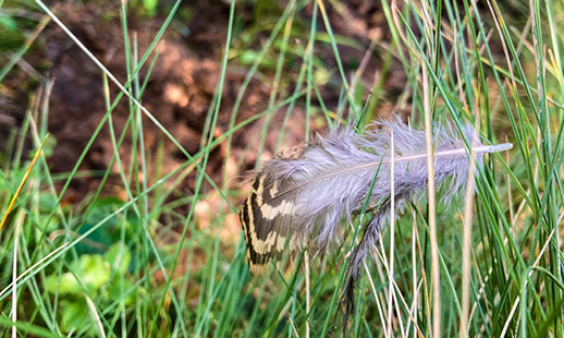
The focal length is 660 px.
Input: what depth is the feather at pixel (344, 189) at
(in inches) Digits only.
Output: 5.7
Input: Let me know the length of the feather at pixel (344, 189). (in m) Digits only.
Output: 0.062
